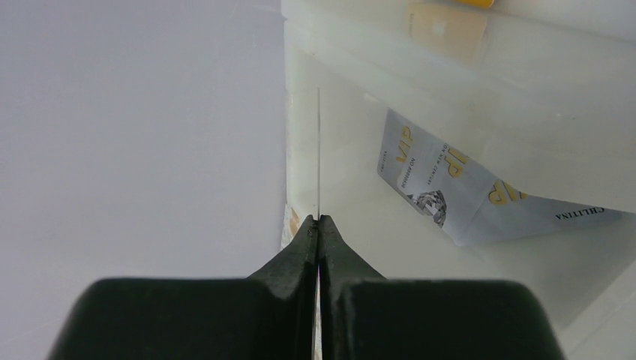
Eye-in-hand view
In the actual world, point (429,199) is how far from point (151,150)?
282 mm
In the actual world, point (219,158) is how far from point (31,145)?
170 mm
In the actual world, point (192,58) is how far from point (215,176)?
159 mm
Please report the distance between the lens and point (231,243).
539 mm
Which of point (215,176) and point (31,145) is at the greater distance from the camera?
Point (215,176)
